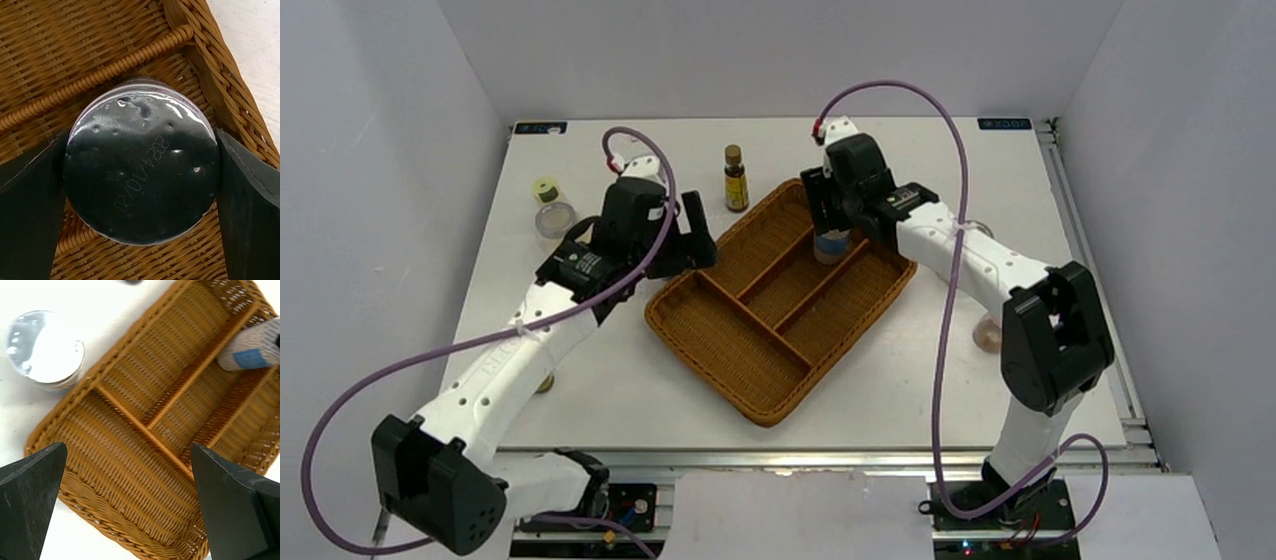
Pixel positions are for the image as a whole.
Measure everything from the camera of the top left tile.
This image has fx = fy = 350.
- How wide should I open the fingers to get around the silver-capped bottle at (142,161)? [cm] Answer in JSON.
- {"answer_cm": 5.5}
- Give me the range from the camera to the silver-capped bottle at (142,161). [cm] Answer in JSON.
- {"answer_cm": 12.0}
